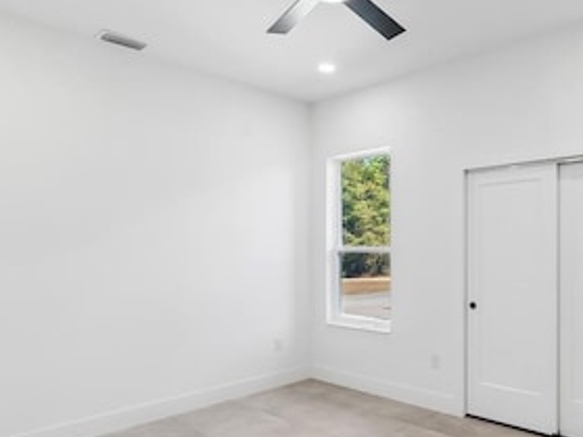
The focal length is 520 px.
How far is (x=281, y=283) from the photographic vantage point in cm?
524

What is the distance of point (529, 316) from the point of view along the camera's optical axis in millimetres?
3644

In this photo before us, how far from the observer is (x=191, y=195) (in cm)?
464

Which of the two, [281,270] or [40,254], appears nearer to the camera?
[40,254]

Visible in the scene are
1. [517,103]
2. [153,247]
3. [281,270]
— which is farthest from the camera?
[281,270]

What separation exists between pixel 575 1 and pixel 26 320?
415 cm

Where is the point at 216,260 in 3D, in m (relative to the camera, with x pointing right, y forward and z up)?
(-0.61, 4.78, -0.37)

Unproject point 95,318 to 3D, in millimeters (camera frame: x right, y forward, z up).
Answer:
(-1375, 4117, -736)

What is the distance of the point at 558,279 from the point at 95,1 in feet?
11.8

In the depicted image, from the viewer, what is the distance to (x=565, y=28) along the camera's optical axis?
135 inches

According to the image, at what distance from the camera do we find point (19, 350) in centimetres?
381

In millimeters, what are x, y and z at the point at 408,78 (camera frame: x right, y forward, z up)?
(1070, 4548, 1241)

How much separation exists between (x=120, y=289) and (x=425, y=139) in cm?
271

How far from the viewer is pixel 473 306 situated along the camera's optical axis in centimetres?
402

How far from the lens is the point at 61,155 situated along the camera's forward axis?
404 centimetres

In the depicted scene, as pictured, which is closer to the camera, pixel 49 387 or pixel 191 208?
pixel 49 387

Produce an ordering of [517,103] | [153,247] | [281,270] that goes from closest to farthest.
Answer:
1. [517,103]
2. [153,247]
3. [281,270]

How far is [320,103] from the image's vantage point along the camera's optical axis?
5.43m

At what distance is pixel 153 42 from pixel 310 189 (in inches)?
81.0

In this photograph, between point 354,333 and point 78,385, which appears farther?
point 354,333

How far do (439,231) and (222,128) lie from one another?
2133 millimetres

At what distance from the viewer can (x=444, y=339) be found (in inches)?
164

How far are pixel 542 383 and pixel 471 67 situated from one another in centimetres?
249
